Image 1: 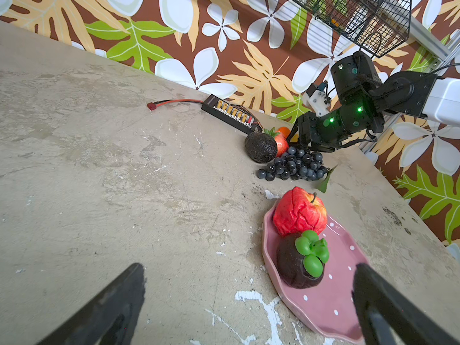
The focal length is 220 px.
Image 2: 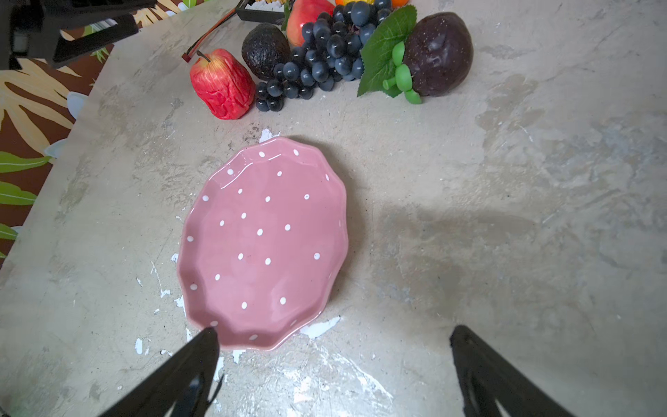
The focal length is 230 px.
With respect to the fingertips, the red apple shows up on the left side of the frame.
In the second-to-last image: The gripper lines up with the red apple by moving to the right.
